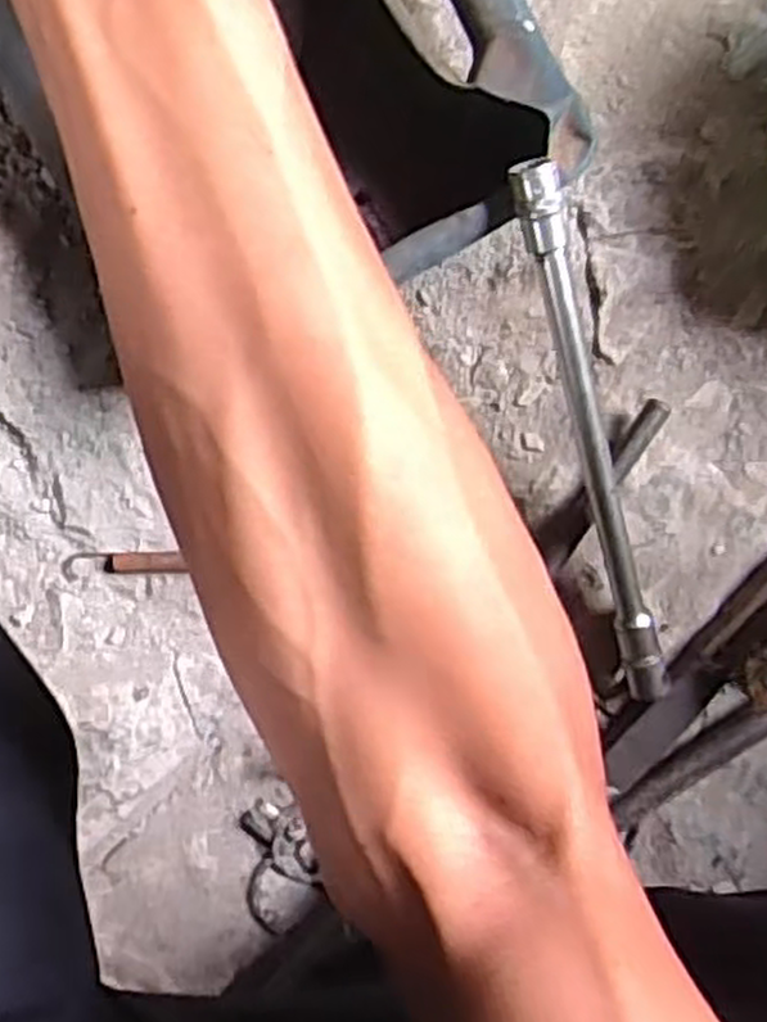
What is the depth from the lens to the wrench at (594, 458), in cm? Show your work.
Edge pixels: (530, 162), (645, 700)
Actual size across the line of sight ≈ 27.8 cm
Size in pixels = √((645 - 530)² + (700 - 162)²) = 550 px
Focal length ≈ 980 px
Distance from the camera = focal length · actual size / size in pixels = 980 · 27.8 / 550 = 49.5 cm
